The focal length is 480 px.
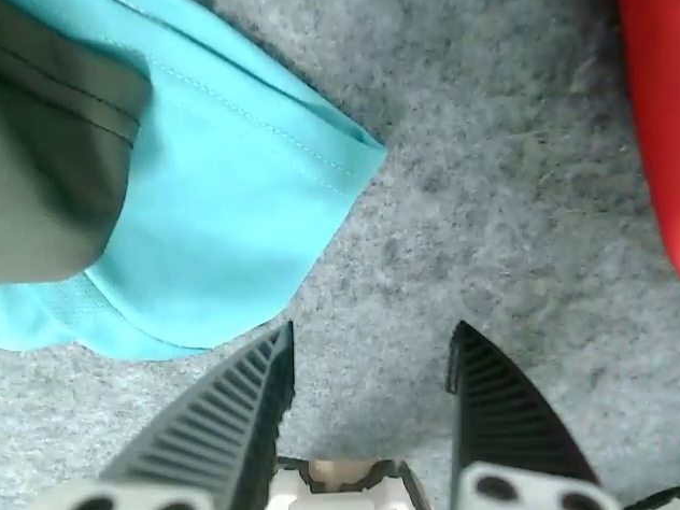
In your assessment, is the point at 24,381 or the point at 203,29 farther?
the point at 24,381

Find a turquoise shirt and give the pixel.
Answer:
(212,202)

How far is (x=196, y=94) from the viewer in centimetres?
13.9

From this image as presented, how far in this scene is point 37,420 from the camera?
0.22 metres

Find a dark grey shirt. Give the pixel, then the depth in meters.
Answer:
[55,170], 0.120 meters

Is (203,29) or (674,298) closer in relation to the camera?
(203,29)

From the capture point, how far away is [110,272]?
154 mm

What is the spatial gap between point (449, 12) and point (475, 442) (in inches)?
4.40

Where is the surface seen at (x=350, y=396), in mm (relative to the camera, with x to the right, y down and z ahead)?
(5, 63, 216)

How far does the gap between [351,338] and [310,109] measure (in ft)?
0.31

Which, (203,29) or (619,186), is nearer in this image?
(203,29)

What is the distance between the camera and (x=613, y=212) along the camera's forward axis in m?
0.17

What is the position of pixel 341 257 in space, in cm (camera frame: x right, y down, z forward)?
(0.1, 0.1, 17.6)

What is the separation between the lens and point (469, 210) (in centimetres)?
16.9

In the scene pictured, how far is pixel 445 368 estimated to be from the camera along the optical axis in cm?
21.2

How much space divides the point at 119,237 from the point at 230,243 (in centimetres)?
3.4

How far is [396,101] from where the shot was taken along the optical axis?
0.15 metres

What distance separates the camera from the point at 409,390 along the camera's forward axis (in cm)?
21.8

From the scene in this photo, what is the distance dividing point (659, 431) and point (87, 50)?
0.30 m
